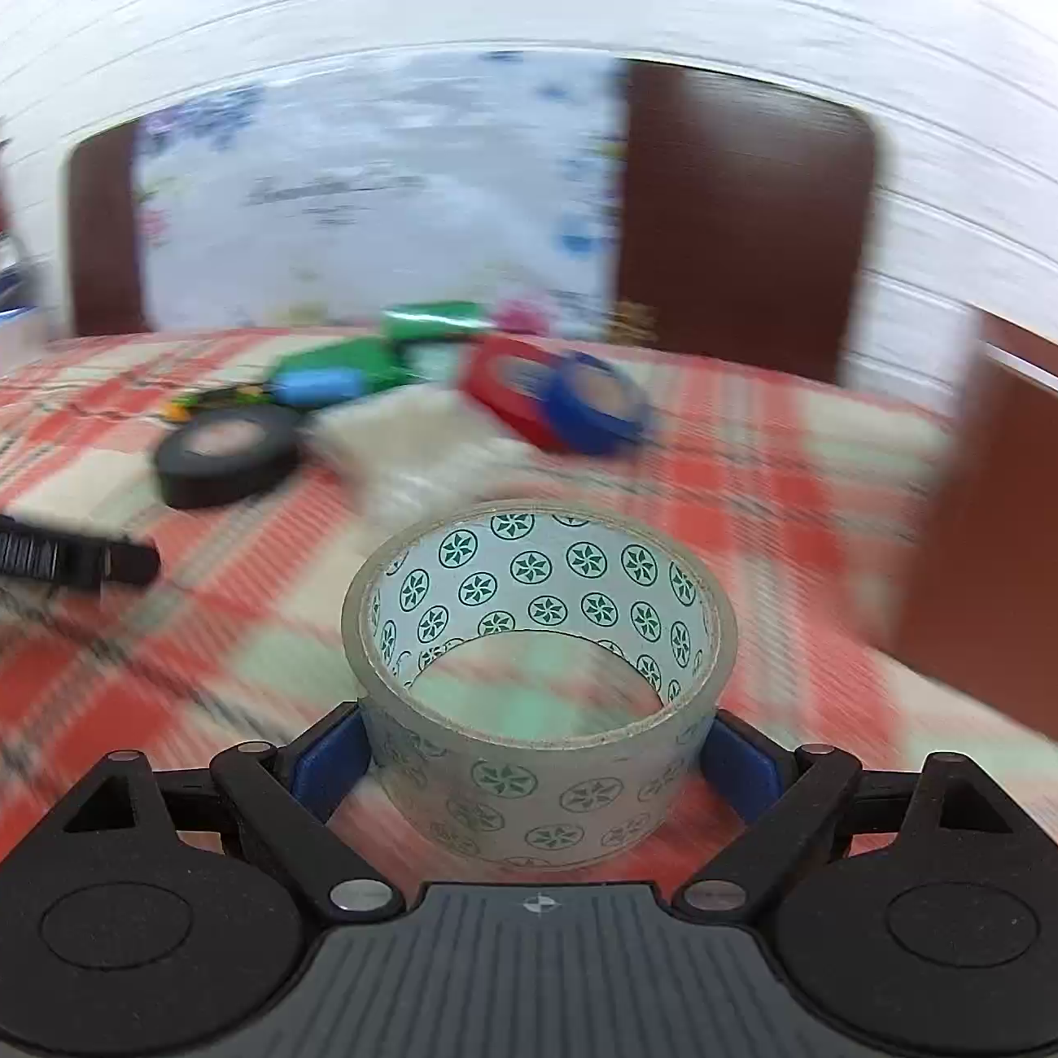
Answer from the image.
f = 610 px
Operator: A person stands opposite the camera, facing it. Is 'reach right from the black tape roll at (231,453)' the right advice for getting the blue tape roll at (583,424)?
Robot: no
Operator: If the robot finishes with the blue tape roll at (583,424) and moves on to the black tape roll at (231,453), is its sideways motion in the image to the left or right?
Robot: left
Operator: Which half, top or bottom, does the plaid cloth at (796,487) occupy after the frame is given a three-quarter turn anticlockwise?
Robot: bottom
